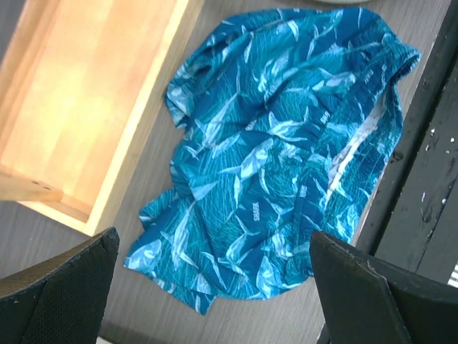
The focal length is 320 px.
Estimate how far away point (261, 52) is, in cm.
41.3
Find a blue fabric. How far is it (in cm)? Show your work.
Location: (283, 102)
Edges: (184, 137), (375, 184)
Apparent size = sqrt((375 - 184)^2 + (184 - 137)^2) = 197 px
True size: about 27.0 cm
Depth = focal length * true size / apparent size = 320 * 27.0 / 197 = 43.9 cm
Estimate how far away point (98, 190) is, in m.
0.499
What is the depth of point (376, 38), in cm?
40.5
